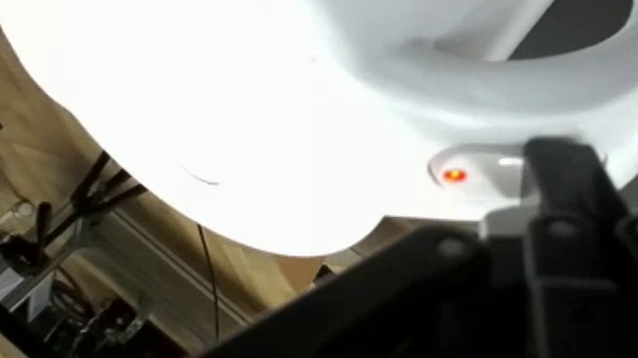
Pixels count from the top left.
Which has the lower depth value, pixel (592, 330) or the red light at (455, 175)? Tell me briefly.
Looks like pixel (592, 330).
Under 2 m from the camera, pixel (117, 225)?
no
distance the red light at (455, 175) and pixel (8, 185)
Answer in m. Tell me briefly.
It's about 3.47 m.
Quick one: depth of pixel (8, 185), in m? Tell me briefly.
Maybe 3.41 m.
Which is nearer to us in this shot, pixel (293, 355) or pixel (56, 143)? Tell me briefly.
Pixel (293, 355) sits closer.
